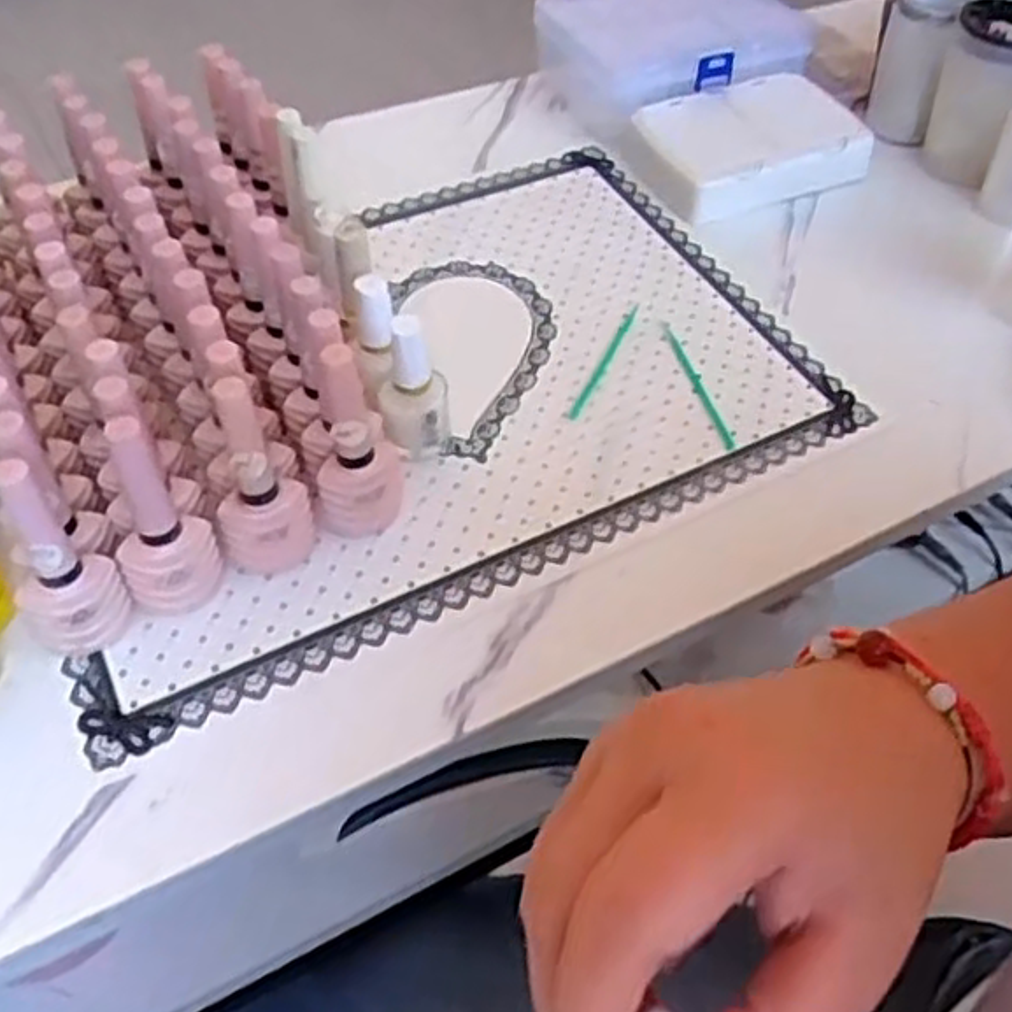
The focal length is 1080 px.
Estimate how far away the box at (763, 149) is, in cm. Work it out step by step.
Opposite edges: (638, 173), (859, 118)
Physical size ≈ 14.9 cm
Size in pixels = √((859 − 638)² + (173 − 118)²) = 228 px
Distance from the camera = focal length × physical size / size in pixels = 1080 × 14.9 / 228 = 70.6 cm
